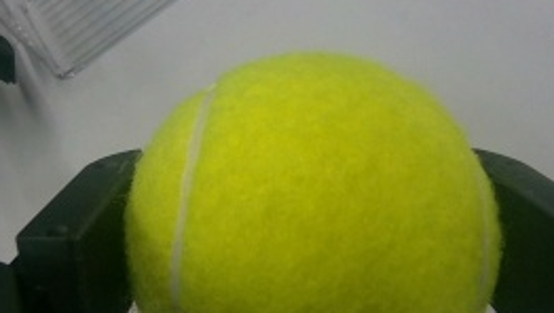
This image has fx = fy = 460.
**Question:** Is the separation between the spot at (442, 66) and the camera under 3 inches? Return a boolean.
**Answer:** False

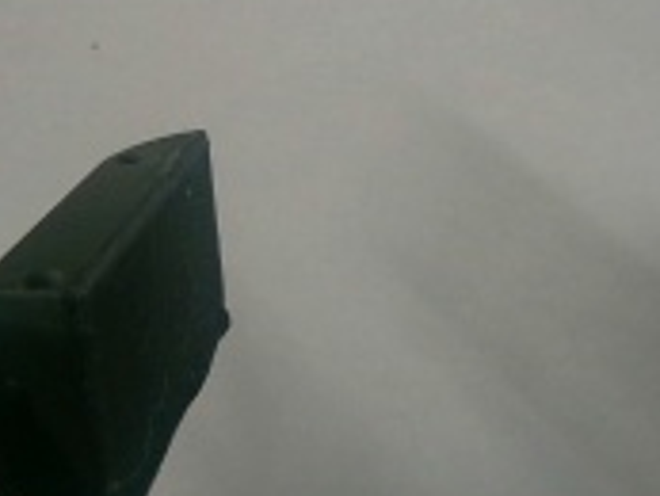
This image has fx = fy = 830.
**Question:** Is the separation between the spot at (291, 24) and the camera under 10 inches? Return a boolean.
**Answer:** True

